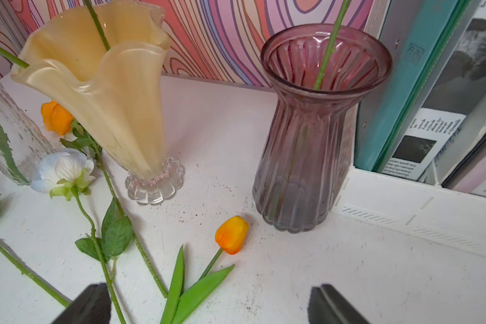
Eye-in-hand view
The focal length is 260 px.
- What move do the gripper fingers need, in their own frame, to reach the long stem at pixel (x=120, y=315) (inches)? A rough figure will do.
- Left 4 in / down 8 in / forward 5 in
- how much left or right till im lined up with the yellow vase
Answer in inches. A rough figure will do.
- Left 4 in
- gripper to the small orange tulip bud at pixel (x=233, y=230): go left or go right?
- Right
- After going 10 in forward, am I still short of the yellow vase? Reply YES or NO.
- NO
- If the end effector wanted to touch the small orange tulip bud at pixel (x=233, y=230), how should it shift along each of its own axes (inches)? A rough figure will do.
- Right 1 in / down 5 in / forward 7 in
